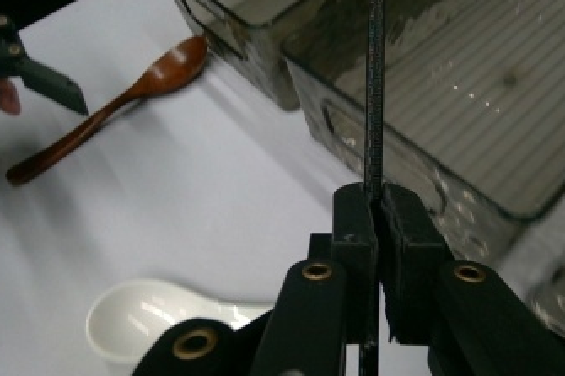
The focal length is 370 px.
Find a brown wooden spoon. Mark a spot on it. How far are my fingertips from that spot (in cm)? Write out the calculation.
Where the fingertips would meet: pixel (364, 207), depth ≈ 11.2 cm
Brown wooden spoon: pixel (177, 66), depth ≈ 29.9 cm
Forward = object depth − fingertip depth = 29.9 − 11.2 = 18.7 cm
Right of the fingertips ≈ -13.8 cm
Down from the fingertips ≈ -10.4 cm
Distance = √(forward² + right² + down²) = √(18.7² + (-13.8)² + (-10.4)²) = 25.5 cm
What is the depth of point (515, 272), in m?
0.19
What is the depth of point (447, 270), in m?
0.07
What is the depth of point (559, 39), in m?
0.27
